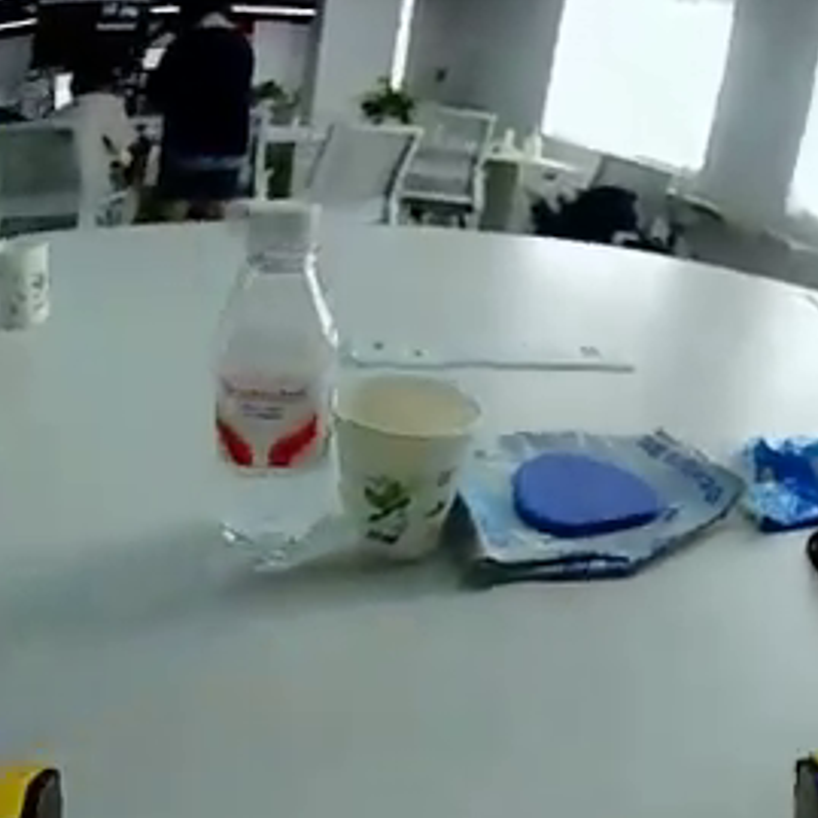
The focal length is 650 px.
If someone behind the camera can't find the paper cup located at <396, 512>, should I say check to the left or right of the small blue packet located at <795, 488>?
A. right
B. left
B
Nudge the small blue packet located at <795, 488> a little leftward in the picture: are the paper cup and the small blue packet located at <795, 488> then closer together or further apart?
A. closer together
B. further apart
A
